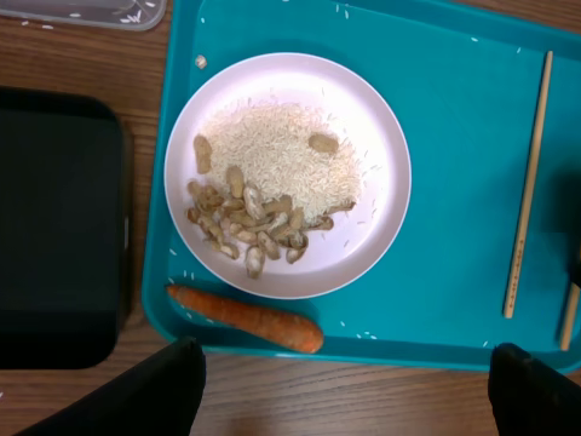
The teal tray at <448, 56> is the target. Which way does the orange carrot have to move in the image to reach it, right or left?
right
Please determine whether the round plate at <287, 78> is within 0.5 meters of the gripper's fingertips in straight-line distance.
Yes.
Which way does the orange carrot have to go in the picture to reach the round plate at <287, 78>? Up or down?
up
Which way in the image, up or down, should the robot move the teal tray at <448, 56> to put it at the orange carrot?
down
